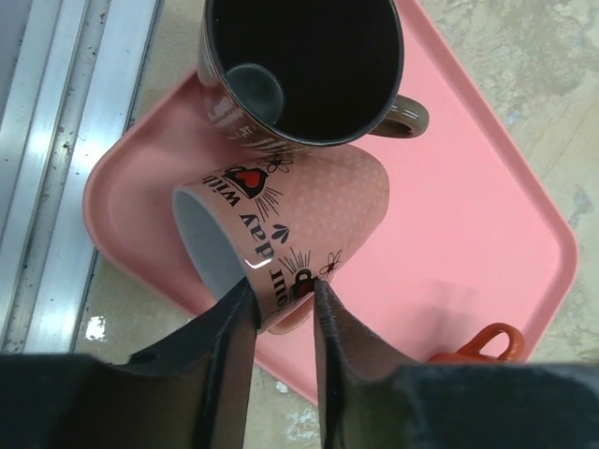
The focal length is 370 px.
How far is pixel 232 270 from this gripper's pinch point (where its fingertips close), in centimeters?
2.6

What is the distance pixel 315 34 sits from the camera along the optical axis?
15.1cm

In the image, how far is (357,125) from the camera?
0.412ft

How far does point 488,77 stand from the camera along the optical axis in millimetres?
262

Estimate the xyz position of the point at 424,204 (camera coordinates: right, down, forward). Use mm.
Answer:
(79, -15, 243)

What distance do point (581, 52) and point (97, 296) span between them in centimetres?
39.6

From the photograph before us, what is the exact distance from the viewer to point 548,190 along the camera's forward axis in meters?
0.296

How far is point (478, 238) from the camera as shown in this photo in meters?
0.264

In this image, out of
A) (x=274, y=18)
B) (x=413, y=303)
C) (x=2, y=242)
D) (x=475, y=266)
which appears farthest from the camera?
(x=475, y=266)

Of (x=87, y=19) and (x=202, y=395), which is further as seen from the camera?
(x=87, y=19)

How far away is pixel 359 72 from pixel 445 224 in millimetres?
146

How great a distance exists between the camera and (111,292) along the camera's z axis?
6.93 inches

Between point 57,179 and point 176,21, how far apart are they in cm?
9.7

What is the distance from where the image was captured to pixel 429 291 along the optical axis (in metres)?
0.250

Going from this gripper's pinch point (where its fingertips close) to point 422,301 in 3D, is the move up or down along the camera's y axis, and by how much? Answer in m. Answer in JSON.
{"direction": "down", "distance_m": 0.026}

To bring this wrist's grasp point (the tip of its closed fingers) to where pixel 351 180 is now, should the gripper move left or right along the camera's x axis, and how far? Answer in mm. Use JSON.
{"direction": "right", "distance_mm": 27}

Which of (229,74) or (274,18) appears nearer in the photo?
(274,18)

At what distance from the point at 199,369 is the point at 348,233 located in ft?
0.312

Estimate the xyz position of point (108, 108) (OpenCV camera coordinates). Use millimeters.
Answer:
(-98, -59, 180)

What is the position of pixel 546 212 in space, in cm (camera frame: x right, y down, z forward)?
(19.0, -1.2, 28.6)

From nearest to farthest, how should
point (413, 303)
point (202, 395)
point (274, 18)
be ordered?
point (202, 395), point (274, 18), point (413, 303)

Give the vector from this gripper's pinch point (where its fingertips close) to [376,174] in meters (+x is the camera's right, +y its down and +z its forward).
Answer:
(0.040, -0.048, 0.016)

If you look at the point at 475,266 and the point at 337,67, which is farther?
the point at 475,266

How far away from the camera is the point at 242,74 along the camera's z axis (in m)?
0.183

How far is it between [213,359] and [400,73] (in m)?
0.108

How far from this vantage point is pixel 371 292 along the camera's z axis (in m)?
0.232

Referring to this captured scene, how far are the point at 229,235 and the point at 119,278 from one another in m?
0.090
